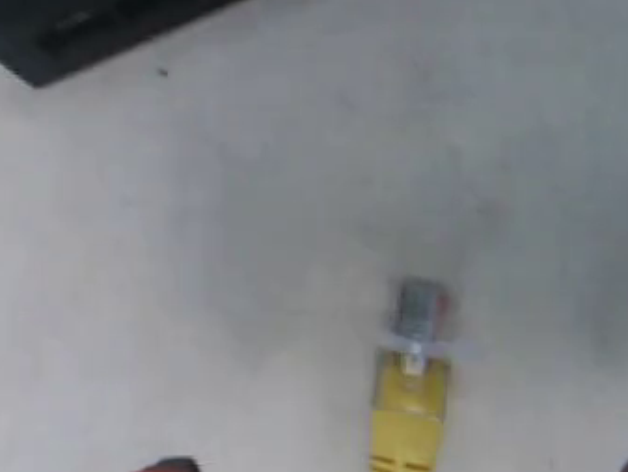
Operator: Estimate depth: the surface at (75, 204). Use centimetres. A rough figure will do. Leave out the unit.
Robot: 17
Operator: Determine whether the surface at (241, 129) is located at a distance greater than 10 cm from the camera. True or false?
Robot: True
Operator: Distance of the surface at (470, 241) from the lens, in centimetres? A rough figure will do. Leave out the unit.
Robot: 16
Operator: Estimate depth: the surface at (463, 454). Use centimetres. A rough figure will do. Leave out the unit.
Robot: 15
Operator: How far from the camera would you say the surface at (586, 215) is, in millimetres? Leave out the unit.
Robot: 158
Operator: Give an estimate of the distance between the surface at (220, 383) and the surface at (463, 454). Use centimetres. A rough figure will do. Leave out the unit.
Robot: 4
